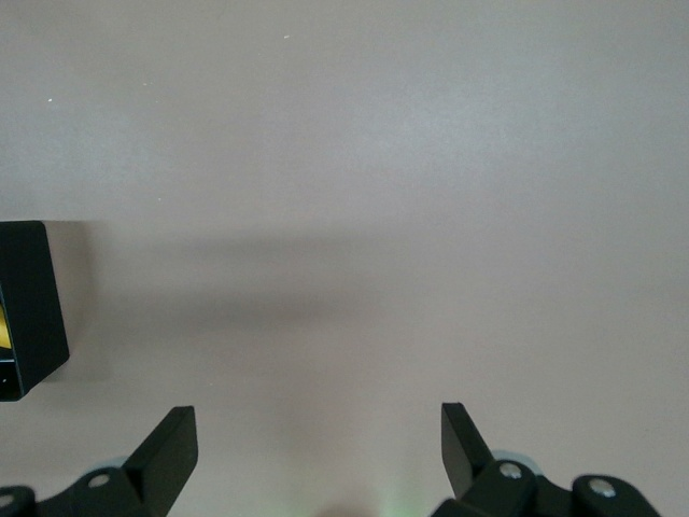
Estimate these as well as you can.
The estimated depth of the spot at pixel (x=44, y=486) from the camera is 71.5 cm.
The depth of the spot at pixel (x=86, y=103) is 57.9 cm.
The vector from the spot at pixel (x=648, y=189) to the spot at pixel (x=199, y=231) has a length of 62.3 cm.
When the spot at pixel (x=71, y=424) and the spot at pixel (x=648, y=189) are compared by camera distance, the farther is the spot at pixel (x=71, y=424).
Relative to the camera, the spot at pixel (x=199, y=231) sits at a depth of 60.5 cm.
